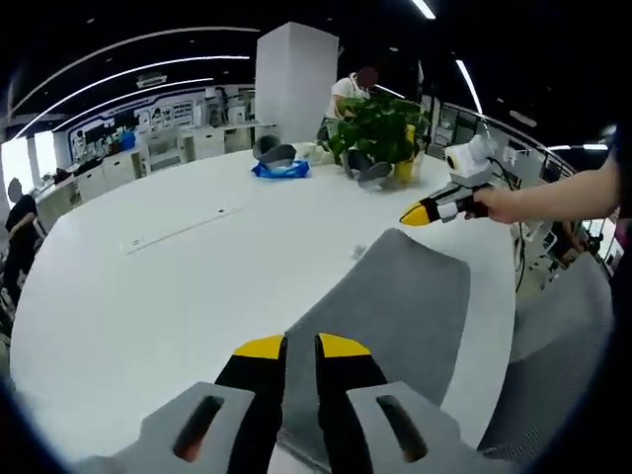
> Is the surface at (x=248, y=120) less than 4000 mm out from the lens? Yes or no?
yes
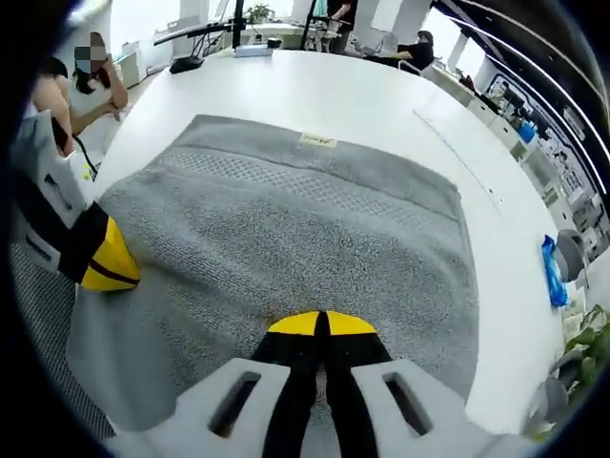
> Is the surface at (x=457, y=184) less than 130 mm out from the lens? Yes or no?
no
